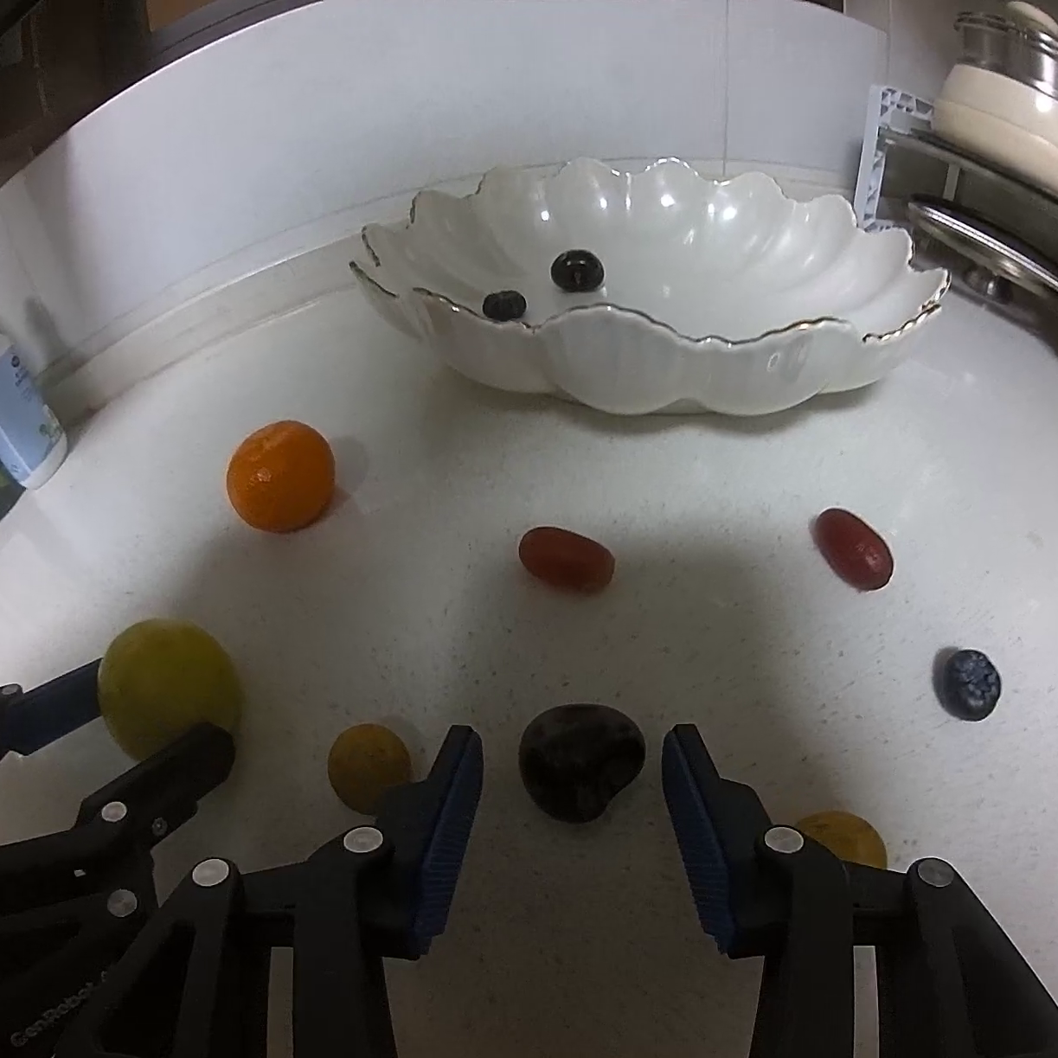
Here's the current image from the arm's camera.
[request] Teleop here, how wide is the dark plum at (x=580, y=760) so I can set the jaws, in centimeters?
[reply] 2.9 centimeters
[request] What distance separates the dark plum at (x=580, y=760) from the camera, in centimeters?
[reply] 11.5 centimeters
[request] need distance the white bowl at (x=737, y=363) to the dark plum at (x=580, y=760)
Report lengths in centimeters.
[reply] 12.0 centimeters
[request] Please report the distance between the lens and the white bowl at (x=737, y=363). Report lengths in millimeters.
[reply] 144 millimeters
